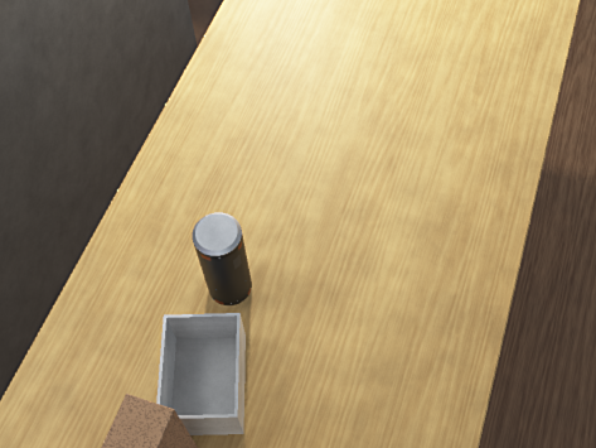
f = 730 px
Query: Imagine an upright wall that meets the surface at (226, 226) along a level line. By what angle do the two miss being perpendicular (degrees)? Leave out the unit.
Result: 0
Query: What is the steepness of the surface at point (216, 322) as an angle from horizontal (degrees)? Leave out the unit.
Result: 89
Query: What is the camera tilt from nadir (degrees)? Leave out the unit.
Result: 31
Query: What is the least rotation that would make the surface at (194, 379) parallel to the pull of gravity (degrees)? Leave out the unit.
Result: 90
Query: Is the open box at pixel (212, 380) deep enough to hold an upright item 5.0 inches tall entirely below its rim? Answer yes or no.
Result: no
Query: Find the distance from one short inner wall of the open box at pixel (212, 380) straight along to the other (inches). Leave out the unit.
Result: 4.3
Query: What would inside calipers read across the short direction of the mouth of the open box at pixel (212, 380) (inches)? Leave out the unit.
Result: 3.1
